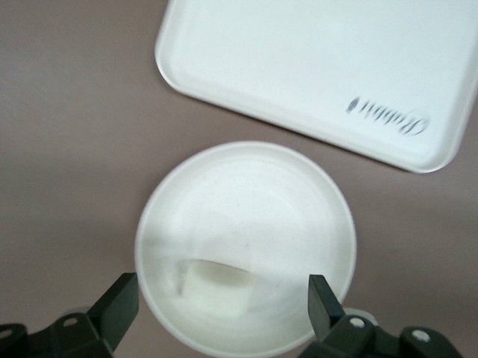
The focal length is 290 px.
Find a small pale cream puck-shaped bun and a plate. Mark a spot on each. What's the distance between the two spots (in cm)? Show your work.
Small pale cream puck-shaped bun: at (216, 283), depth ≈ 27.8 cm
Plate: at (247, 193), depth ≈ 28.0 cm
Offset in the image plane ≈ 9.2 cm
Depth offset = 28.0 - 27.8 = 0.2 cm
Total distance = sqrt(offset in the image plane^2 + depth offset^2) = sqrt(9.2^2 + 0.2^2) = 9.2 cm
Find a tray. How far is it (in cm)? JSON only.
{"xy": [299, 68], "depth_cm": 27.6}
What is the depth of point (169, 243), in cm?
27.3
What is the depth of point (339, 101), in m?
0.28
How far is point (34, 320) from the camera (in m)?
0.27
